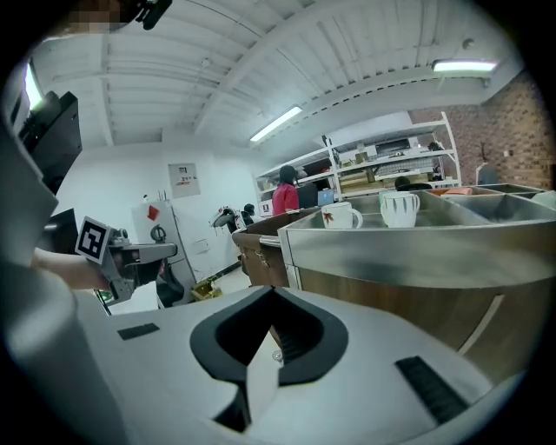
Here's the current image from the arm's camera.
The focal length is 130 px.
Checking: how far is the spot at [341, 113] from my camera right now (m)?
2.08
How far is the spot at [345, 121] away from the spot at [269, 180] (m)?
2.14
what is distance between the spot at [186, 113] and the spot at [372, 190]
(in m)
3.16
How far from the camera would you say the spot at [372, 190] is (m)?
1.68
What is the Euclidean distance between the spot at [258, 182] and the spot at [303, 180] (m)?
1.33
